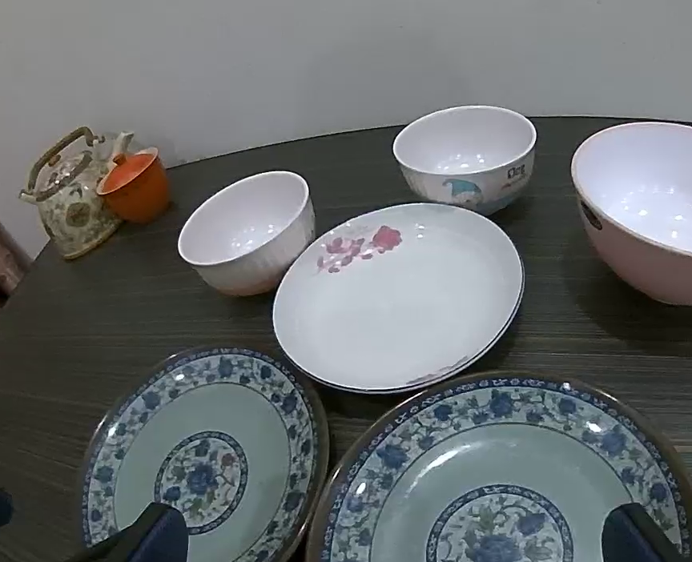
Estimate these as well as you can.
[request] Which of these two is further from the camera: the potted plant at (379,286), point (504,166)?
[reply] This photo doesn't show any potted plant.
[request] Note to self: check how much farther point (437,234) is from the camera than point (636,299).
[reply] approximately 2.8 inches
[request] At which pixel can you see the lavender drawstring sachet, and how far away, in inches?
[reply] This image doesn't seem to have a lavender drawstring sachet in it.
